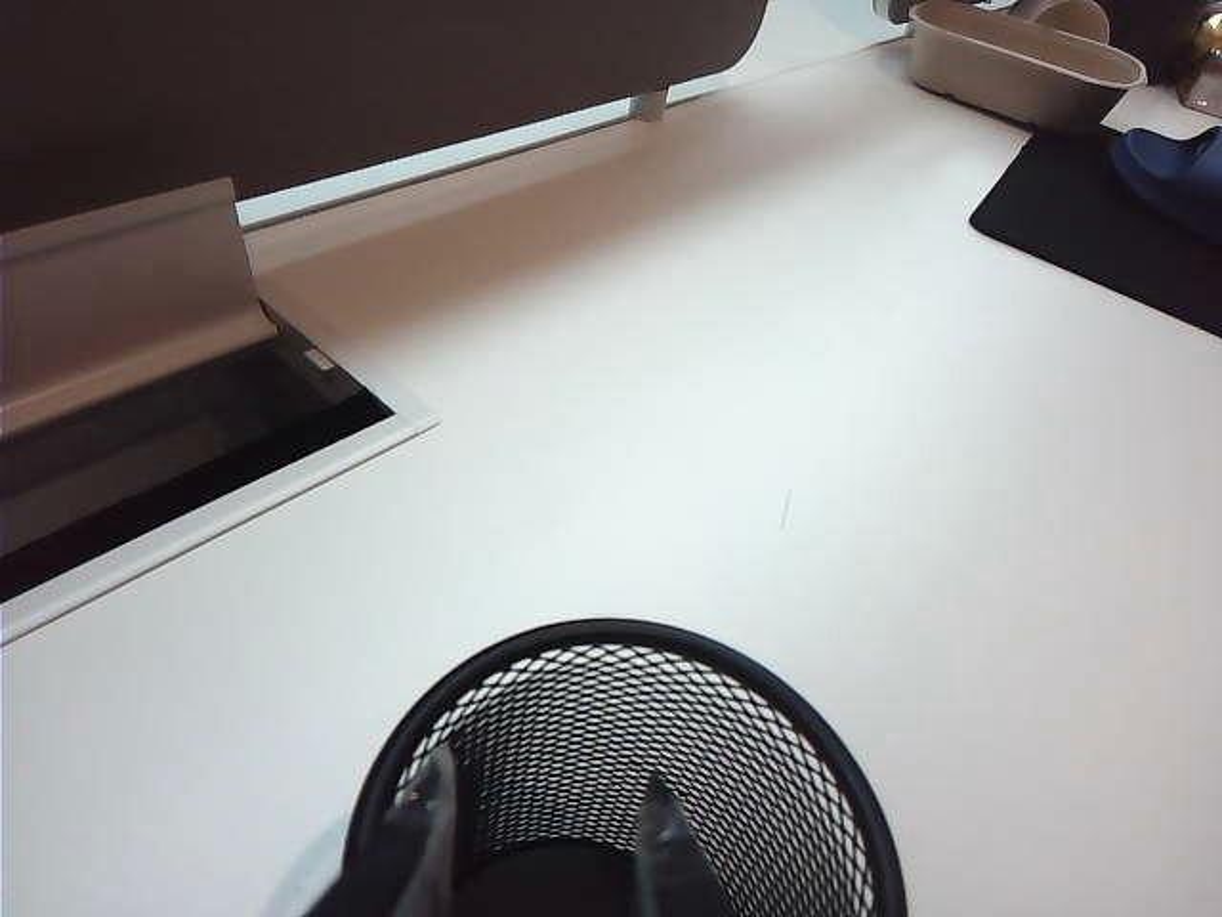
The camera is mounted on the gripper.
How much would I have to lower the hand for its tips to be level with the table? 6 inches.
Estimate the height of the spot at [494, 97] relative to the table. 2 inches.
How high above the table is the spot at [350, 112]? 2 inches.
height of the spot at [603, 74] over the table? 2 inches.
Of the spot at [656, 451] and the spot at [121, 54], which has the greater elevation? The spot at [121, 54].
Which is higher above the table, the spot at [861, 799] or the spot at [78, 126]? The spot at [861, 799].
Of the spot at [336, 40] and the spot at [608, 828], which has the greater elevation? The spot at [336, 40].
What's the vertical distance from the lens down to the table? 9 inches.
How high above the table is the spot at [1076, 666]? 0 inches.
